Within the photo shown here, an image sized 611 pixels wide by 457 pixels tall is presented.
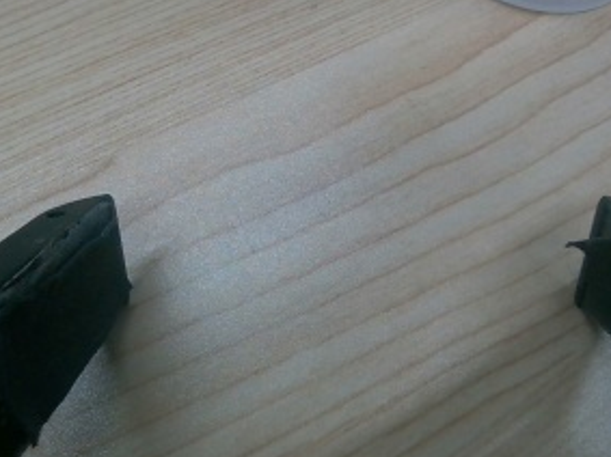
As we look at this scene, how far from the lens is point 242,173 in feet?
0.35

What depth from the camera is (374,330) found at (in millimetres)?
94

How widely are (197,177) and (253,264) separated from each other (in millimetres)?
25

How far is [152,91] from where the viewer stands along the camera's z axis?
0.382 ft

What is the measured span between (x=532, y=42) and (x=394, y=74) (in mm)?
38

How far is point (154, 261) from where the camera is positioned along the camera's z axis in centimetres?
10.0

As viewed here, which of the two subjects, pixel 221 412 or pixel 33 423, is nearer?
pixel 33 423

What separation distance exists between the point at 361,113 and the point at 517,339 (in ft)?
0.20

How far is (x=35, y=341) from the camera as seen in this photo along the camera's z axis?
6.3 centimetres

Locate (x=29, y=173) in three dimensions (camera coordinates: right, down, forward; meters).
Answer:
(-0.064, -0.013, 0.109)

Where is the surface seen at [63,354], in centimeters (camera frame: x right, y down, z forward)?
(-3.5, 1.9, 6.9)

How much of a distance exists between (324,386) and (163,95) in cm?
7.8

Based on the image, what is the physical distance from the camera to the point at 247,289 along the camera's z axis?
0.10 m

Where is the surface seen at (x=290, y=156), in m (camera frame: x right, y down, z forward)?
(-0.003, -0.017, 0.109)

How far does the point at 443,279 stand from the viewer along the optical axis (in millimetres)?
97

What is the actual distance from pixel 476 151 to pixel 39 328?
0.305 feet

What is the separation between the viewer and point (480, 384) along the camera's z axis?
0.09 meters

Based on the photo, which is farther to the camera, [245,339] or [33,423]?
[245,339]

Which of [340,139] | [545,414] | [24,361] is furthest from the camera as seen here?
[340,139]

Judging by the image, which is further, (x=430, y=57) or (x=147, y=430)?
(x=430, y=57)

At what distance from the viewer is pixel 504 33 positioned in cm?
12.1

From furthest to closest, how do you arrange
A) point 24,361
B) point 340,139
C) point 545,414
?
point 340,139
point 545,414
point 24,361
